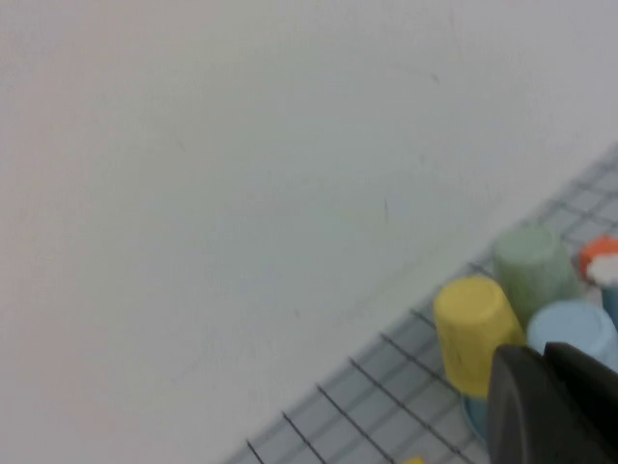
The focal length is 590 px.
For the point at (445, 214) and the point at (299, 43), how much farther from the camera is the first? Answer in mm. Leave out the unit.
173
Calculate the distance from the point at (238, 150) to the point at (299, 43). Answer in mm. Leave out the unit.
110
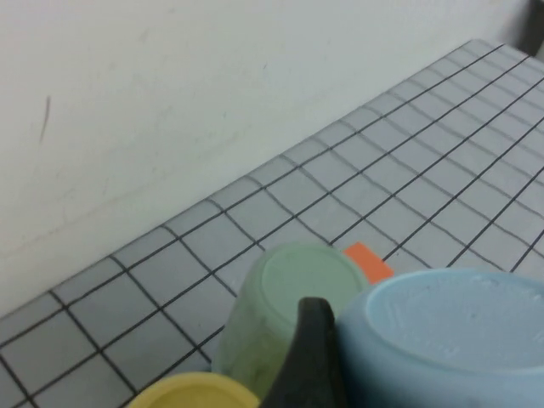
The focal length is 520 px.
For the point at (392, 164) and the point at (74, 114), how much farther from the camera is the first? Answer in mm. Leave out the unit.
221
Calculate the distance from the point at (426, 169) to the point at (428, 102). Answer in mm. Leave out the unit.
141
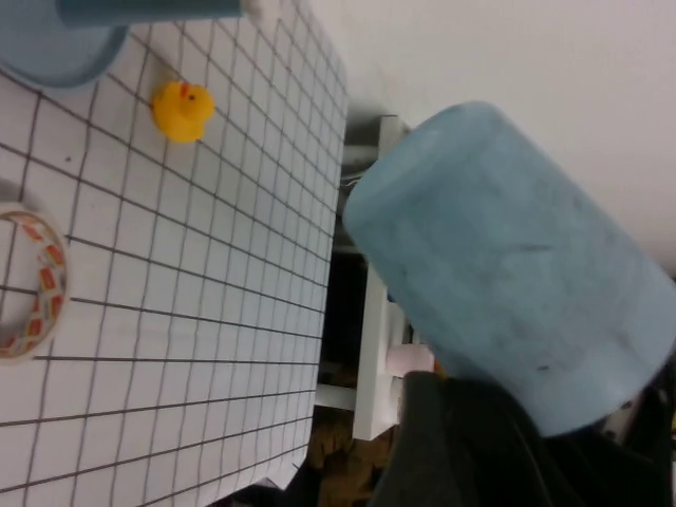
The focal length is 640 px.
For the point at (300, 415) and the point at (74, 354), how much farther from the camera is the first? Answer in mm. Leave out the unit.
431
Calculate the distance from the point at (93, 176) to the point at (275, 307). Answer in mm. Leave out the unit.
349
